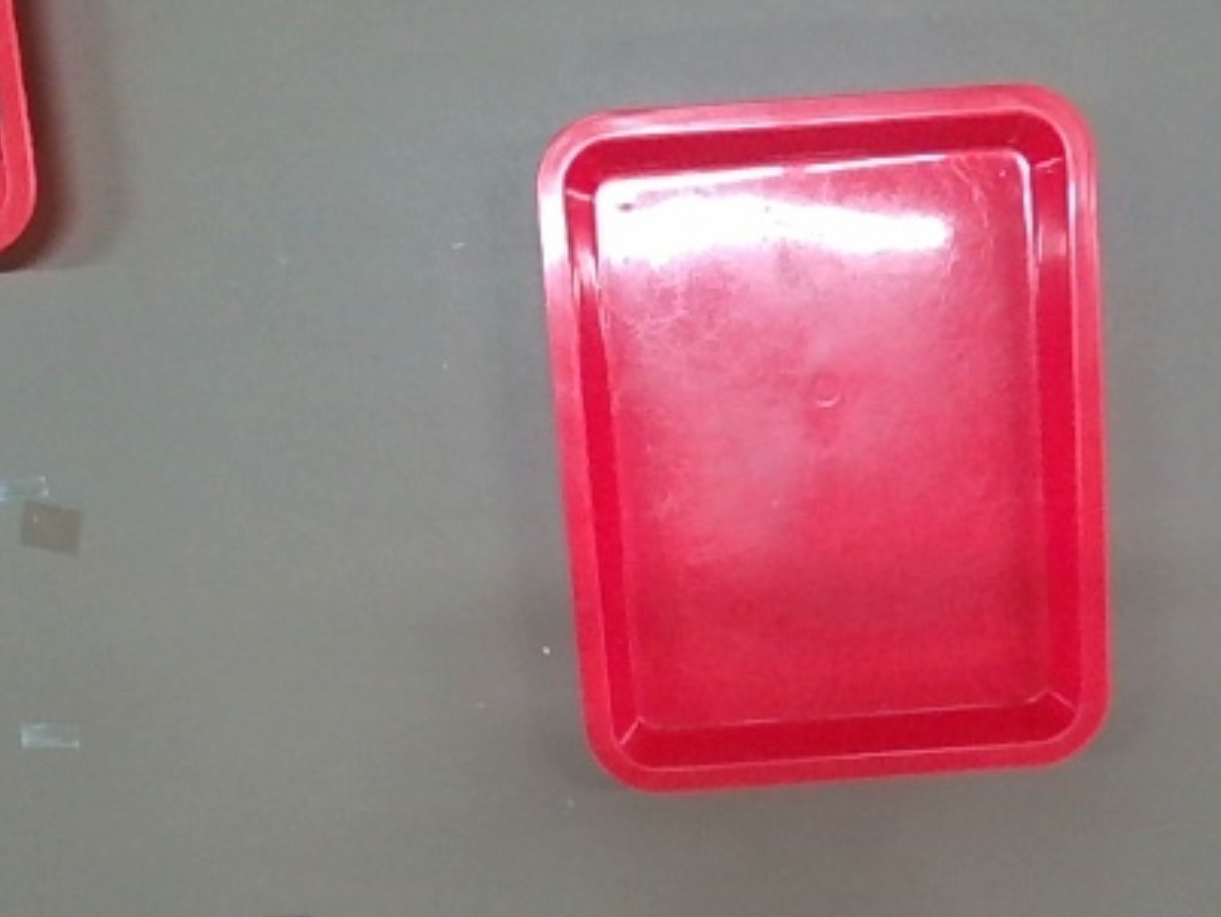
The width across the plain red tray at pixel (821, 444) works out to 26.3 cm.
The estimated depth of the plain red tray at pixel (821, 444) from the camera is 59.8 cm.
